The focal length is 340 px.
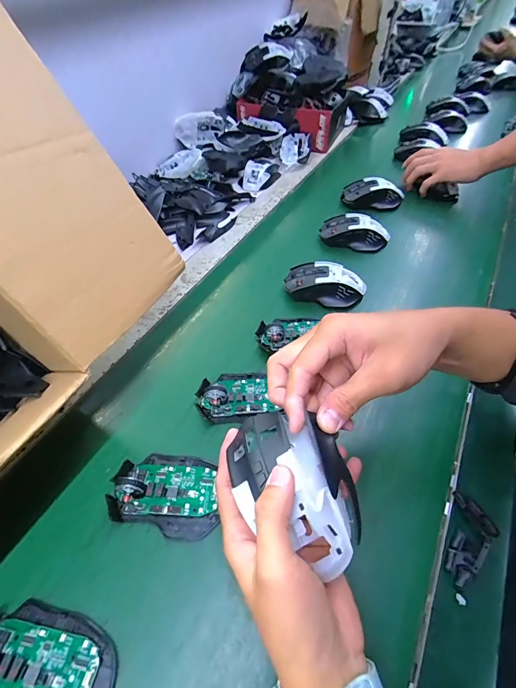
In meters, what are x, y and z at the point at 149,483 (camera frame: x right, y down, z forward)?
(-0.106, 0.137, 0.338)

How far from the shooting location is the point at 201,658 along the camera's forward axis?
26.3 cm

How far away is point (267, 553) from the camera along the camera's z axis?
0.649 ft

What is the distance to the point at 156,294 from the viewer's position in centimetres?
37.0

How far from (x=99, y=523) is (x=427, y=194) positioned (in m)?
0.763

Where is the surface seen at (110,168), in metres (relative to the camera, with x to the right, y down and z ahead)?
(-0.149, -0.178, 0.349)

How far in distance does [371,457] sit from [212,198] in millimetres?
555

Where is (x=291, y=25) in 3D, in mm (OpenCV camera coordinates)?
(89, -841, 911)

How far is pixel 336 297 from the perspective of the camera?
496mm

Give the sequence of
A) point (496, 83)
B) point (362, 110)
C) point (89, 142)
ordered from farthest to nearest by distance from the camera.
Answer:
point (496, 83) → point (362, 110) → point (89, 142)

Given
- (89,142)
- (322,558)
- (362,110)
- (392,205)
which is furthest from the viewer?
(362,110)

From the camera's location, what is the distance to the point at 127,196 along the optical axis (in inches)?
14.28

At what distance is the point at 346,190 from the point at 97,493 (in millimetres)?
653

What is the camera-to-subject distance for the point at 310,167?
79.4 cm

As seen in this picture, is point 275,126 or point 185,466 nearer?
point 185,466

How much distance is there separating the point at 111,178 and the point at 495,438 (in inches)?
19.02

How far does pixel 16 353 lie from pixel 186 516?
230mm

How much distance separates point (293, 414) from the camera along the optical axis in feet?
0.803

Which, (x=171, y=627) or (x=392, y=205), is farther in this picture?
(x=392, y=205)

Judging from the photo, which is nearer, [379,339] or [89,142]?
[379,339]

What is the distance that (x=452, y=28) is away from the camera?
1.428 metres

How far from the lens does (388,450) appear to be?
406 millimetres

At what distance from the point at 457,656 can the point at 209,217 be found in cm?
65.9
